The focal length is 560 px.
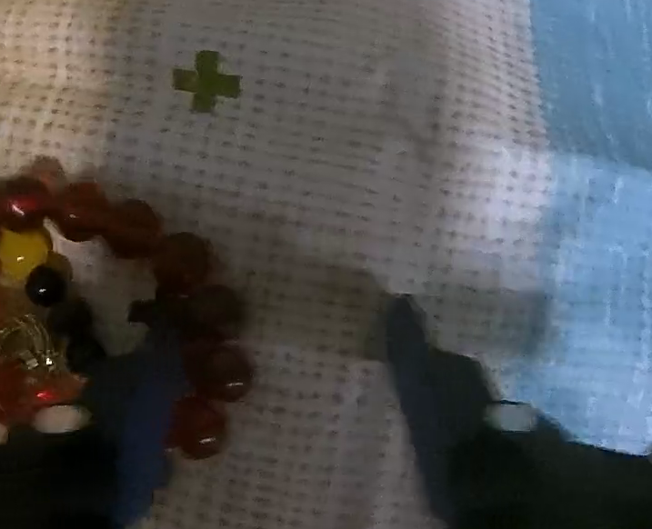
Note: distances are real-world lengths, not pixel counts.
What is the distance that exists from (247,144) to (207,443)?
67mm

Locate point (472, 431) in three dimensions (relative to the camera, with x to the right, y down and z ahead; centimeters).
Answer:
(2.2, 2.6, 8.2)

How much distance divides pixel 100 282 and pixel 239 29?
0.069 m

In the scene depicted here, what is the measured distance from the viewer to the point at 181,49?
0.125 meters

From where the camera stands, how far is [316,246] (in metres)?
0.123

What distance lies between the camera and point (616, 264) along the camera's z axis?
12.9 centimetres

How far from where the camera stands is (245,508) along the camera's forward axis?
0.376ft

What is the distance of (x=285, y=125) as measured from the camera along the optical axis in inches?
4.94

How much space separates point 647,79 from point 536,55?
4.0 centimetres

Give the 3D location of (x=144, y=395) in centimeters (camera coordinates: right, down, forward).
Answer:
(-3.0, 2.3, 9.0)

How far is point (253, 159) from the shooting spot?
124mm

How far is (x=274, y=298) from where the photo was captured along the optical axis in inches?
4.77

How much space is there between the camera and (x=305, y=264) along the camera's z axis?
122mm

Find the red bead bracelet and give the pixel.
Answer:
(198, 278)

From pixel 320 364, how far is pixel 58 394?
0.059 m

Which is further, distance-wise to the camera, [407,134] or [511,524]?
[407,134]

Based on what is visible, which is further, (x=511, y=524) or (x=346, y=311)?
(x=346, y=311)
